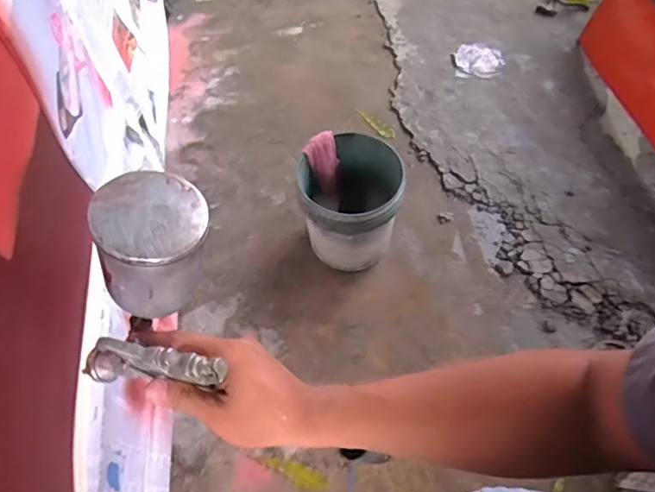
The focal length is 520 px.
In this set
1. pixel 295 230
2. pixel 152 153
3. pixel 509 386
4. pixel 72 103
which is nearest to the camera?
pixel 509 386

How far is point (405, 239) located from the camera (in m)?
1.73

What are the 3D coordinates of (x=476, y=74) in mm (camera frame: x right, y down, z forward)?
(656, -753, 2293)

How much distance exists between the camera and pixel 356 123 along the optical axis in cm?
206.1

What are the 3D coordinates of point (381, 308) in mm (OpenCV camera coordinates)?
(165, 192, 1604)

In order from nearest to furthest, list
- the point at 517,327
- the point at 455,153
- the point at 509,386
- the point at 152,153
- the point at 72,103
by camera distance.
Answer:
the point at 509,386 → the point at 72,103 → the point at 152,153 → the point at 517,327 → the point at 455,153

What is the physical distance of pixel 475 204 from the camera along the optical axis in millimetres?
1868

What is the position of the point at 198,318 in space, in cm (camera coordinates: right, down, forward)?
(-40.5, 22.8, 164.1)

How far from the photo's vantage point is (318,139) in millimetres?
1540

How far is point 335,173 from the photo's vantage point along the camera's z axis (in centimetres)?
164.1

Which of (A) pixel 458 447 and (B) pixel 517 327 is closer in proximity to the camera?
(A) pixel 458 447

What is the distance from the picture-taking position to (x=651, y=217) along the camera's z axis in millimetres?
1834

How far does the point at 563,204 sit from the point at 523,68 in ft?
2.56

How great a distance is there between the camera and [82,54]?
1.07 m

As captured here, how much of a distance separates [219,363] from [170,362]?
0.04m

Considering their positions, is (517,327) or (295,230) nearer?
(517,327)

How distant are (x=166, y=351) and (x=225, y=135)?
1810mm

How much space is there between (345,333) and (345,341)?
0.02 metres

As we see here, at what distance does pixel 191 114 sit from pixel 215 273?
0.80 m

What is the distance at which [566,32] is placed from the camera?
2497 mm

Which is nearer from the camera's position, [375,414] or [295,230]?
[375,414]

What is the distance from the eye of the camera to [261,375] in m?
0.41

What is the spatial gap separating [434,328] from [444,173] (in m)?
0.64
